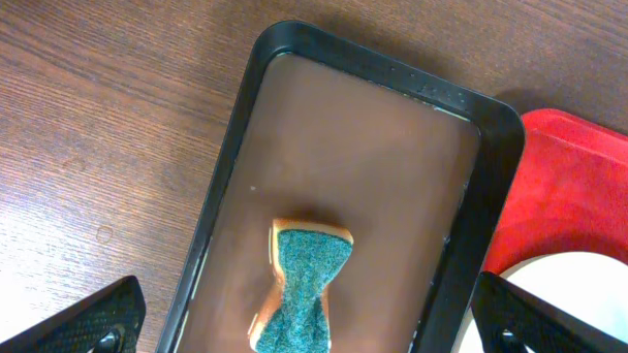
**Report the depth value at the blue-green sponge seen at 305,287. (in cm) No need to be exact. Use a full sentence.**
In this image, the depth of the blue-green sponge seen at 305,287 is roughly 22 centimeters.

**Between the black-rimmed brown tray seen at 393,75 and the blue-green sponge seen at 305,287, how far is it in cm? No need to be exact. Use a full sentence.**
The black-rimmed brown tray seen at 393,75 lies at a distance from the blue-green sponge seen at 305,287 of about 15 centimeters.

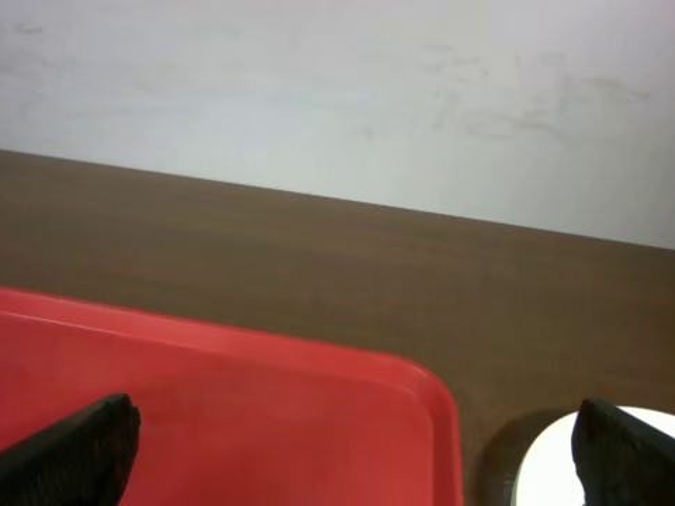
**Report the depth value at the plate seen at 551,470. (in cm) No need to be exact. Use a full sentence.**
In this image, the depth of the plate seen at 551,470 is roughly 26 centimeters.

**Between the plate seen at 551,470 and the tray seen at 189,366, how far is it in cm? No need to be exact. Use a full sentence.**
The plate seen at 551,470 lies at a distance from the tray seen at 189,366 of about 25 centimeters.

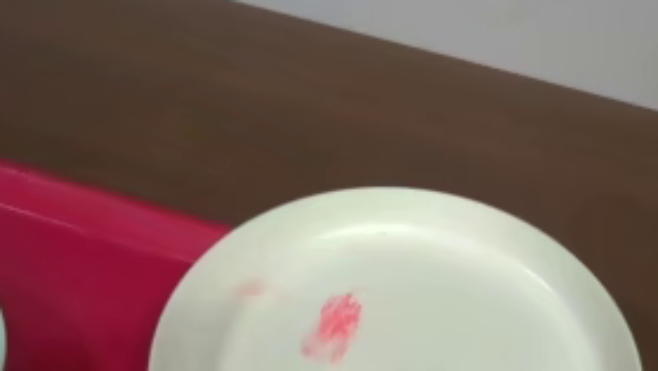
**Report the depth value at pixel 479,164. (in cm) No need to be exact. Use a full sentence.**
In this image, the depth of pixel 479,164 is roughly 49 centimeters.

**Between the tray seen at 57,211 and pixel 319,185, how far is it in cm? No need to be exact. Use a full sentence.**
The tray seen at 57,211 lies at a distance from pixel 319,185 of about 13 centimeters.

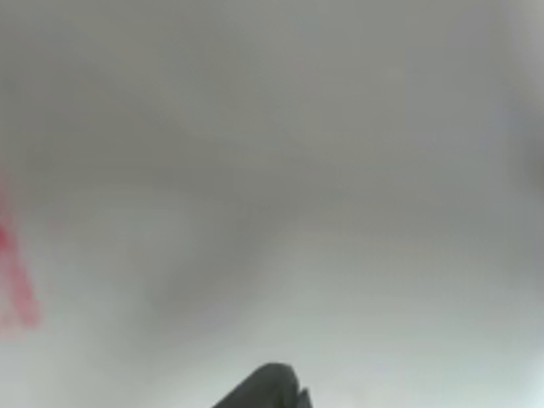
**Report the depth value at pixel 185,90. (in cm) No need to be exact. Use a full sentence.**
In this image, the depth of pixel 185,90 is roughly 13 centimeters.

**Between the white plate seen at 174,22 and pixel 306,182, how far is it in cm? No need to be exact. Use a full sentence.**
The white plate seen at 174,22 lies at a distance from pixel 306,182 of about 3 centimeters.

